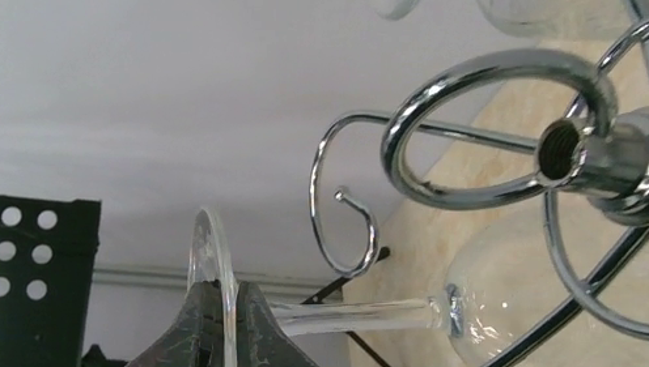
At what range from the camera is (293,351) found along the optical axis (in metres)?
0.094

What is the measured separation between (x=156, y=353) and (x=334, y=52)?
568mm

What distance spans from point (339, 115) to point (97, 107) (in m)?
0.295

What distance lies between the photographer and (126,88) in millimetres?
634

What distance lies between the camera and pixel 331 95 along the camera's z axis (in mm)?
684

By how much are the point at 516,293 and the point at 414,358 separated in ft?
0.756

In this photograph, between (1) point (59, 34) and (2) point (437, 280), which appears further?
(2) point (437, 280)

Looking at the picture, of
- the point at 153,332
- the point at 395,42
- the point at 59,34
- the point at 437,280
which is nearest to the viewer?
the point at 59,34

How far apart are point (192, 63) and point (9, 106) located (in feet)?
0.760

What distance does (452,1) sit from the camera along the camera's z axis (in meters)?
0.590

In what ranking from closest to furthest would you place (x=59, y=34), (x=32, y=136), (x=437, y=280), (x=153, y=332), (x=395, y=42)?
(x=59, y=34)
(x=395, y=42)
(x=32, y=136)
(x=437, y=280)
(x=153, y=332)

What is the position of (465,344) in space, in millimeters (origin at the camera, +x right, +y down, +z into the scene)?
(162, 189, 683)

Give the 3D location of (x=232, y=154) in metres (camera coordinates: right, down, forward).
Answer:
(-0.126, -0.039, 0.757)

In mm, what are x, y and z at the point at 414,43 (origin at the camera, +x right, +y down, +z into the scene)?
(92, -149, 631)

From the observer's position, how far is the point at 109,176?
76.3 centimetres

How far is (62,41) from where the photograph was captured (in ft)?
1.866

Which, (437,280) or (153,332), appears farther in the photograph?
(153,332)

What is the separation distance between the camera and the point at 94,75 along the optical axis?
614mm

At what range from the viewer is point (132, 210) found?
32.95 inches

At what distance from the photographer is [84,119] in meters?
0.666

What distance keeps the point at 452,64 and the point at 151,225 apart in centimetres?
50.7

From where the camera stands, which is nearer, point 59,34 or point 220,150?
point 59,34

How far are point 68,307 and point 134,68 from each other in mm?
285
